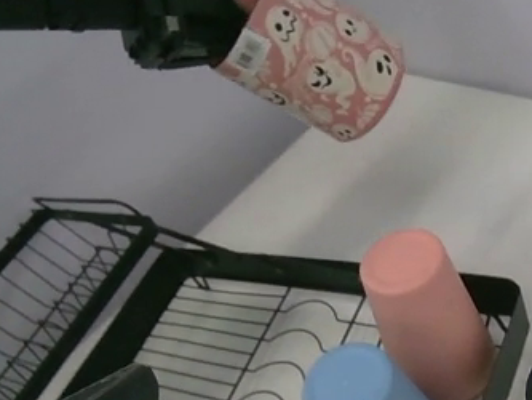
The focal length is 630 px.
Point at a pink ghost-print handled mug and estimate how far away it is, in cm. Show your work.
Pixel: (309, 53)
Edges: (250, 16), (394, 99)
Apparent size = sqrt((394 - 250)**2 + (99 - 16)**2) = 166 px
True size ~ 12.5 cm
Distance from the camera = focal length * true size / apparent size = 630 * 12.5 / 166 = 47.4 cm
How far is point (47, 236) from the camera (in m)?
0.724
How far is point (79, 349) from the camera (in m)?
0.674
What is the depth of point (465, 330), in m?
0.453
